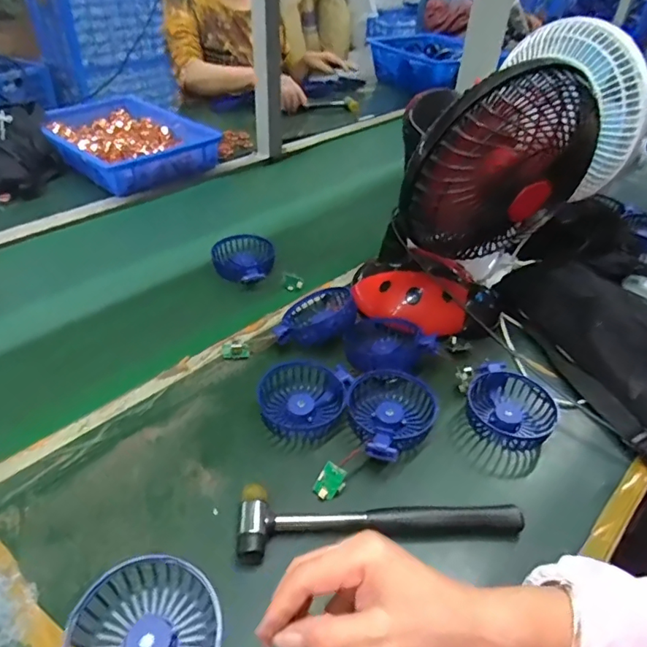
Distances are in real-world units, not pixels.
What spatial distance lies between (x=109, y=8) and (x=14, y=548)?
8.466 feet

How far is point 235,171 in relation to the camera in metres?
1.00

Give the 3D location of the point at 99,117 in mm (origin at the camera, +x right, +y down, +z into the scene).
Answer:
(-491, -452, 1120)

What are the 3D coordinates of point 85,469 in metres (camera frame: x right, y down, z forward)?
(-0.218, 0.133, 0.468)

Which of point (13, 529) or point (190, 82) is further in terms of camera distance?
point (190, 82)

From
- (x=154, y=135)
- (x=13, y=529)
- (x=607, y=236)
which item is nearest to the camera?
(x=13, y=529)

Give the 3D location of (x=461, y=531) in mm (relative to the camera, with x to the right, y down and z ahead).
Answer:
(117, 176, 433)

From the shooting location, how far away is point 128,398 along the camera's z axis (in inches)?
21.17

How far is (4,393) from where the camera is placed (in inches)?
30.91

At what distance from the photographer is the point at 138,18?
2.42m

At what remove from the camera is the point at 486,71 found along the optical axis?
66.7 centimetres

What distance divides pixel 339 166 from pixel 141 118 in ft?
1.43

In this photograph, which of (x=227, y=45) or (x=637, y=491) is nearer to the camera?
(x=637, y=491)

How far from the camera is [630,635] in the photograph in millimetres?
303

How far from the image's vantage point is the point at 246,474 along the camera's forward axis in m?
0.51

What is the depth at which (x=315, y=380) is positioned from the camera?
555 mm

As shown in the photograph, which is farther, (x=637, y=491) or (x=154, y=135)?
(x=154, y=135)

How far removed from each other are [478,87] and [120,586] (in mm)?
478

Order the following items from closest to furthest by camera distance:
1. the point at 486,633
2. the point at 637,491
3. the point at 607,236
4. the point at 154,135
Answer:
1. the point at 486,633
2. the point at 637,491
3. the point at 607,236
4. the point at 154,135

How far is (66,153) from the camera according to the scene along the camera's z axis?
3.088ft

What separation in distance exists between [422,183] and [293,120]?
881 mm

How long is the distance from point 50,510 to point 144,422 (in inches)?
4.34

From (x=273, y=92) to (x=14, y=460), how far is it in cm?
75.6
